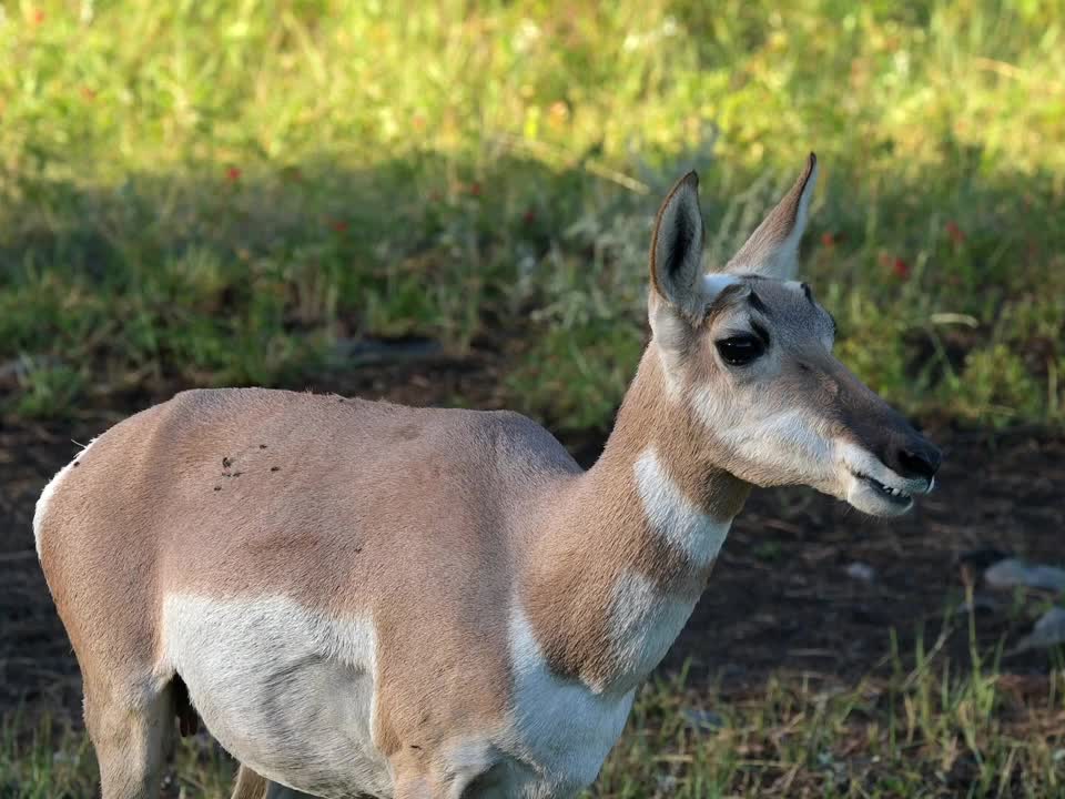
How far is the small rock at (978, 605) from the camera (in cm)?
1158.6
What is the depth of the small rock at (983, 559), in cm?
1212.5
